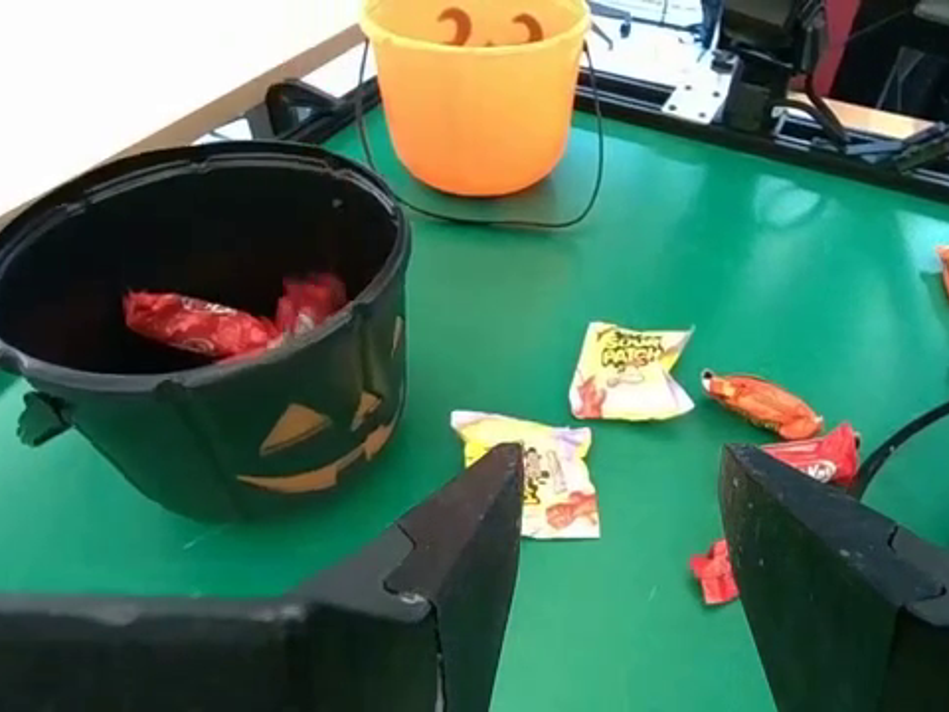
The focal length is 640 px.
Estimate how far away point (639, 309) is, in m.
0.460
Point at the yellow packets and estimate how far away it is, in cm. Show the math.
Location: (540, 475)
Edges: (525, 420), (525, 536)
Apparent span = 536 − 420 = 116 px
Actual span ≈ 6.3 cm
Distance = focal length × actual span ÷ apparent span = 640 × 6.3 ÷ 116 = 34.8 cm
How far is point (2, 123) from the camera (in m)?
0.549
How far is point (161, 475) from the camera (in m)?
0.267
